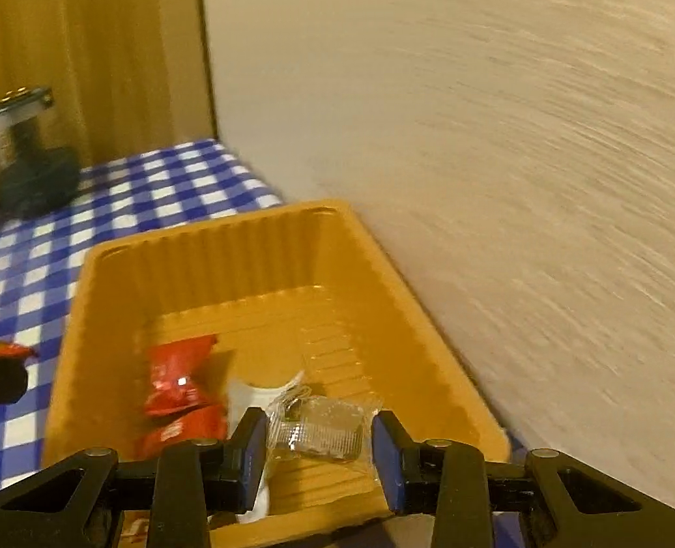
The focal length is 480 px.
[request] Which of the surface at column 47, row 495 or the surface at column 486, row 323 is the shorter distance from the camera? Answer in JSON.
[reply] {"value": "surface at column 47, row 495"}
[request] Camera-wise, the surface at column 539, row 64 or the surface at column 440, row 367, which is closer? Answer in JSON.
[reply] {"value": "surface at column 539, row 64"}
[request] Tell me how far into the scene the surface at column 424, row 472 sits, measured from the camera. (in cm) Answer in JSON.
[reply] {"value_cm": 9.3}
[request] Can you tell me whether the surface at column 588, row 296 or the surface at column 613, row 111 is closer to the camera? Answer in JSON.
[reply] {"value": "surface at column 613, row 111"}
[request] how far apart the surface at column 47, row 495 and the surface at column 588, row 296
(in cm) Answer in JSON.
[reply] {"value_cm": 21.8}
[request] How far is it from the surface at column 424, row 472 over to the surface at column 440, row 367 (cm)? Answer in JSON.
[reply] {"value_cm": 15.0}
